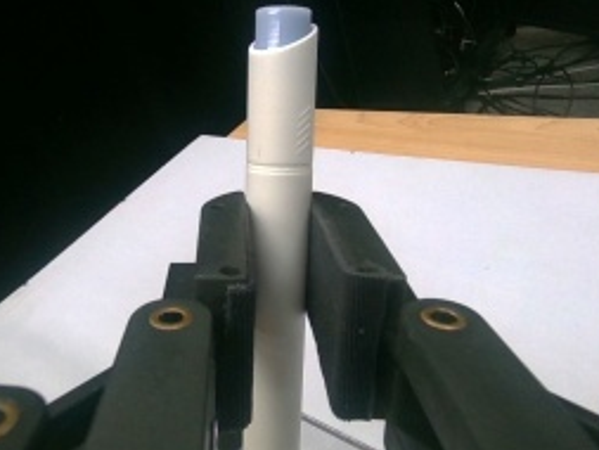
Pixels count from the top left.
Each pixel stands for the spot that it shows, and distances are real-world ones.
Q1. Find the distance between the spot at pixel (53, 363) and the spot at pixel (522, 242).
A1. Straight-line distance, the spot at pixel (53, 363) to the spot at pixel (522, 242): 12 inches.

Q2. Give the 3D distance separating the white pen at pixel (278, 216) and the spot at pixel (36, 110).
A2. Measured point to point, the white pen at pixel (278, 216) and the spot at pixel (36, 110) are 35 inches apart.

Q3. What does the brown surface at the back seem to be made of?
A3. It seems to be made of wood.

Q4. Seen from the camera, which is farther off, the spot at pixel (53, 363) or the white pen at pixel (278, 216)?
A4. From the camera's viewpoint, the farther of the spot at pixel (53, 363) and the white pen at pixel (278, 216) is the spot at pixel (53, 363).

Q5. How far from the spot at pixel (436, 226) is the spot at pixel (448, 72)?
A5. Measured point to point, the spot at pixel (448, 72) and the spot at pixel (436, 226) are 58 inches apart.

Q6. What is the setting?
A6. It is a wooden table partly covered by a white sheet, with a dark background.

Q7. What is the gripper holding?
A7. A white pen-like object

